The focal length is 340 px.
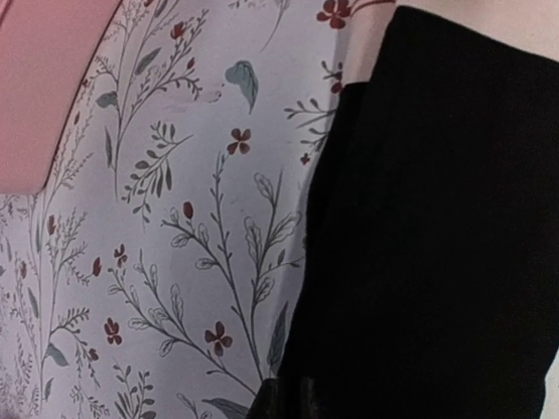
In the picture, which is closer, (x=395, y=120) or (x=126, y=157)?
(x=395, y=120)

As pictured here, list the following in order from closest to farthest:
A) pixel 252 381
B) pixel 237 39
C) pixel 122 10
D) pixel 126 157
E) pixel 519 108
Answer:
pixel 519 108, pixel 252 381, pixel 237 39, pixel 126 157, pixel 122 10

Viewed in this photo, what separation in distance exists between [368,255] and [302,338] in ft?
0.103

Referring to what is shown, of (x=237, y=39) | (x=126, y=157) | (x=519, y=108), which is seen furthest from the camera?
(x=126, y=157)

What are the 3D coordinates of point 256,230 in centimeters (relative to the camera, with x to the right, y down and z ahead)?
(-0.9, 0.8, 13.3)

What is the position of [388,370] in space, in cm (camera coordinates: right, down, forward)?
(2.9, 4.3, 8.2)

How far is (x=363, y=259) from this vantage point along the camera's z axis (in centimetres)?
8.9

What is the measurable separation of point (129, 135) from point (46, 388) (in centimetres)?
22.6

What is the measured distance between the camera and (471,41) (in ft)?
0.252

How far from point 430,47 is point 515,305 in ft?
0.237

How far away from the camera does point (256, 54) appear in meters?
0.142

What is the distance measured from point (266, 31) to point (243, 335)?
13.1 centimetres

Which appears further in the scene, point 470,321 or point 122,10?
point 122,10

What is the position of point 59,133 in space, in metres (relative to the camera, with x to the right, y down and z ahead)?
(-0.164, -0.057, 0.218)

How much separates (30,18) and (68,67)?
1.93 inches

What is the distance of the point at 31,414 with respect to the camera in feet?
0.790

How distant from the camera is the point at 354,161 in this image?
0.094 meters

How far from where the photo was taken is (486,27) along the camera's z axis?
0.075m

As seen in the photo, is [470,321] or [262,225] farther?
[262,225]

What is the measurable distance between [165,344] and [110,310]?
48 mm

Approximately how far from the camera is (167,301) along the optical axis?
0.152 m

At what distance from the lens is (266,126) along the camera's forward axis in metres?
0.135

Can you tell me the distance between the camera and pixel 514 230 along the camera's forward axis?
0.072 meters
